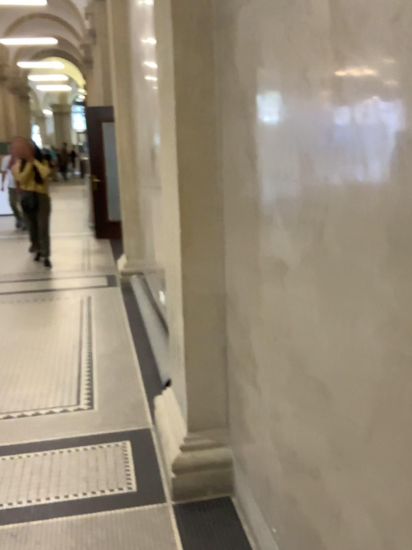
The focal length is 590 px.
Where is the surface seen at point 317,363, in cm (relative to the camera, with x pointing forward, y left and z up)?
(148, -28, -22)

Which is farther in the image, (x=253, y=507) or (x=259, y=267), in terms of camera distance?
(x=253, y=507)

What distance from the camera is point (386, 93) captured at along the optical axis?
105cm

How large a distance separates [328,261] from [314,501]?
26.3 inches

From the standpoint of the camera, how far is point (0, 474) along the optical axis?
9.29ft

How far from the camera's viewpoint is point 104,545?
229cm

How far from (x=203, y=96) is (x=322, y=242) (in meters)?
1.18

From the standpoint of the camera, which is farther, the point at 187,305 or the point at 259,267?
the point at 187,305

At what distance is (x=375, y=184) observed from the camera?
112cm

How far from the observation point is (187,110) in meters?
2.35

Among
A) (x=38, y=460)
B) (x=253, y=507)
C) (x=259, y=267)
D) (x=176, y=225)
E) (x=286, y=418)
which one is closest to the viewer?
(x=286, y=418)

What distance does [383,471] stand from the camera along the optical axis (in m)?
1.16

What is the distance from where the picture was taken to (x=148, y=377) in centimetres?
400

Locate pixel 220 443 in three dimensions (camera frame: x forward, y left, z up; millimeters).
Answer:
(2658, -66, -761)

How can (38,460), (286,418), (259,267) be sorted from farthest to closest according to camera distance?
(38,460) > (259,267) > (286,418)

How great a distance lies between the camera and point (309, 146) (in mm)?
1439

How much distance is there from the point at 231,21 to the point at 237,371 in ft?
4.22

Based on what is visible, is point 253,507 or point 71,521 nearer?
point 253,507

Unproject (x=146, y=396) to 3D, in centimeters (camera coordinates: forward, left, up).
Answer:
(368, 37, -76)

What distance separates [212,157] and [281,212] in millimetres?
827

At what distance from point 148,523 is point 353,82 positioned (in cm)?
193

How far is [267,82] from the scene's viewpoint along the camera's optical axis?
1.72 m

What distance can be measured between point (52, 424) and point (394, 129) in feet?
9.24
